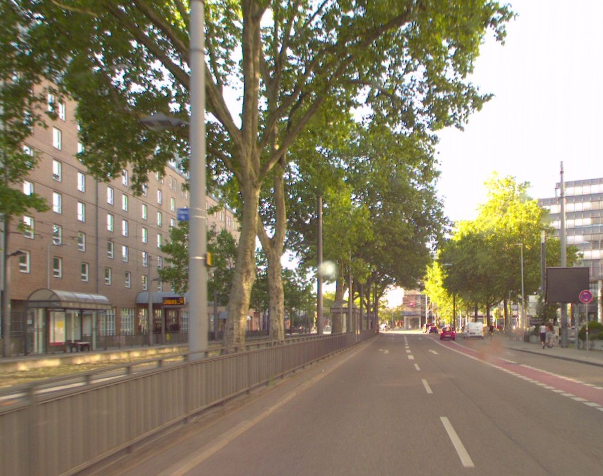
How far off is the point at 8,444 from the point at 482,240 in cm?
6092

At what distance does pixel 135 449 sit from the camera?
523cm

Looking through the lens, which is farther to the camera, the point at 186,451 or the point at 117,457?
the point at 186,451

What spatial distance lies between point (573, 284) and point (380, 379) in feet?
62.4

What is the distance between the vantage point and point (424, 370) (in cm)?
1676

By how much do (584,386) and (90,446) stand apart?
11985 mm

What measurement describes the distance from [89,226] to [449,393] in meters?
46.9

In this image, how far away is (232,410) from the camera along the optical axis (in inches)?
314

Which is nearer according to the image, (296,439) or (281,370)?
(296,439)

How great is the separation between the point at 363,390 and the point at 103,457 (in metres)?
7.87

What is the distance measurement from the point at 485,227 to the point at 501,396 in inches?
2002

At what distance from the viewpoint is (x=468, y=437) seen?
6323 millimetres

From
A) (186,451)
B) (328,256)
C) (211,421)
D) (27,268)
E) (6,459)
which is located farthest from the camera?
(27,268)

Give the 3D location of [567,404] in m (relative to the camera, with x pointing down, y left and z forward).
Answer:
(3.29, -5.43, 8.95)

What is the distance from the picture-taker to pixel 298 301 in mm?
74896

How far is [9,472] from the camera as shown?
368cm

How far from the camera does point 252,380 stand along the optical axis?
956 cm

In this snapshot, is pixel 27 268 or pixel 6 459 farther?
pixel 27 268

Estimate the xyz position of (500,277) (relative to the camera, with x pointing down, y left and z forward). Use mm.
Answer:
(4523, -23809, 55807)

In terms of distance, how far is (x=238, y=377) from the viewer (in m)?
8.73

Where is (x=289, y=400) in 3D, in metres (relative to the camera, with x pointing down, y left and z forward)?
(3.28, 0.22, 9.75)

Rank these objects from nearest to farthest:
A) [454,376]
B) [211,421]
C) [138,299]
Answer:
[211,421] < [454,376] < [138,299]

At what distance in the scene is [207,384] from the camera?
7.33 m
